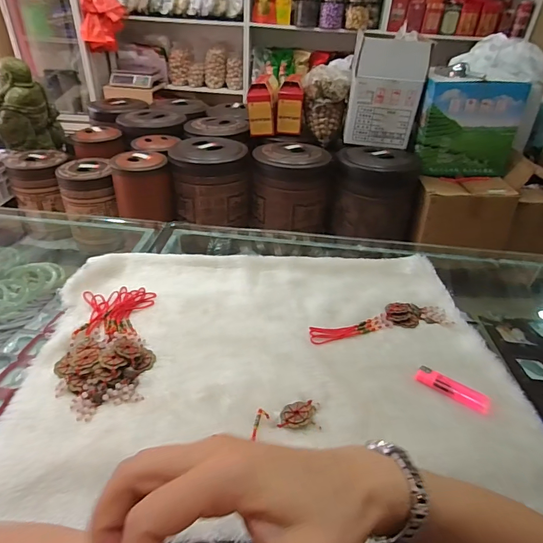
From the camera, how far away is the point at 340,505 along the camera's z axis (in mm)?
185

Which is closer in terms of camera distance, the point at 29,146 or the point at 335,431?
the point at 335,431

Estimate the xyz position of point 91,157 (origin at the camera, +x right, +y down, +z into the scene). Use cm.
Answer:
(-94.5, -59.6, 205.1)

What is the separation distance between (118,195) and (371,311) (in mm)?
1609

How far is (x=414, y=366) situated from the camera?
0.486 meters

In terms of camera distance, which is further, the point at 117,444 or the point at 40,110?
the point at 40,110

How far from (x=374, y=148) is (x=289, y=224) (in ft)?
1.778

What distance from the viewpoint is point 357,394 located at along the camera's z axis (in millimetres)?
444

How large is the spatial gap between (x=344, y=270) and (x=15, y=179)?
6.419 ft

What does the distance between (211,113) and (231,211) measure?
925mm

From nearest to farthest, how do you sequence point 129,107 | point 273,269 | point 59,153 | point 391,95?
point 273,269
point 391,95
point 59,153
point 129,107

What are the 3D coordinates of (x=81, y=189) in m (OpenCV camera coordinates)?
(-0.927, -0.399, 1.905)

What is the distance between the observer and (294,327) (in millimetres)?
530

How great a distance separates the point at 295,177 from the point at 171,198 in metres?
0.598

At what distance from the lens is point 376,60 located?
1759mm

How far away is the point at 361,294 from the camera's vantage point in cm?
60.3

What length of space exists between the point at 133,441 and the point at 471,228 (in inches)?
66.57

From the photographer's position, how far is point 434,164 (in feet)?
6.178

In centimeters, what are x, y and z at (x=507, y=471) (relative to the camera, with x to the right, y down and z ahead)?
(24.1, 20.4, 40.1)

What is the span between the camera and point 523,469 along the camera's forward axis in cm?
39.8

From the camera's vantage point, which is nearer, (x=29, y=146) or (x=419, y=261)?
(x=419, y=261)

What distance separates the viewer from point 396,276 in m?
0.655

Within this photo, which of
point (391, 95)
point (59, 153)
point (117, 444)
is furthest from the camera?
point (59, 153)
